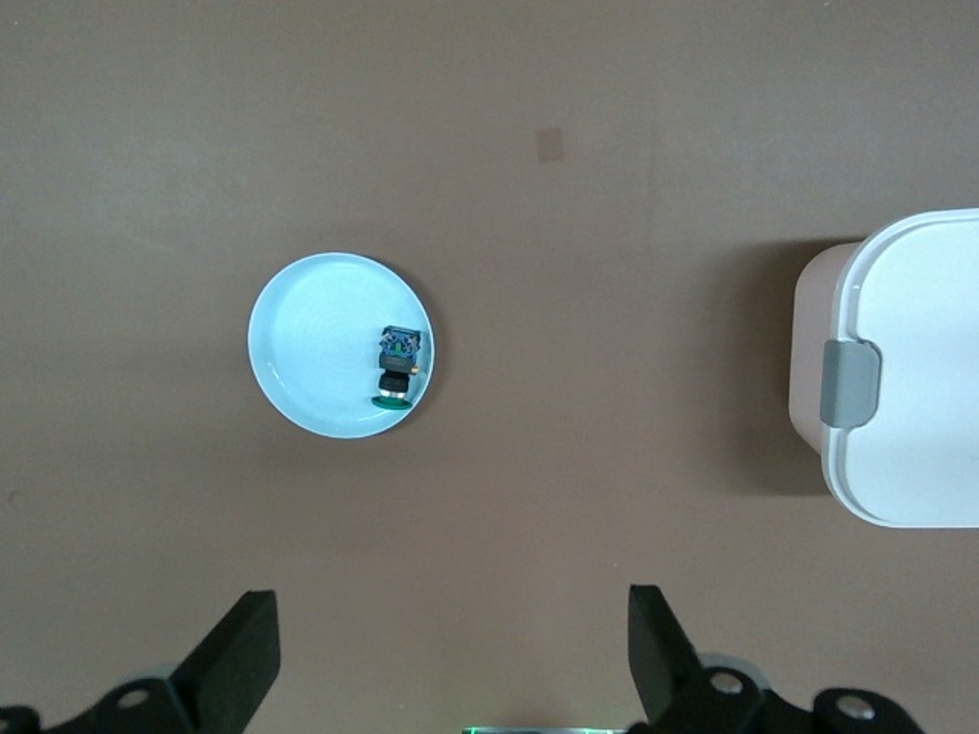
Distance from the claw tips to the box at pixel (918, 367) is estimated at 17 in.
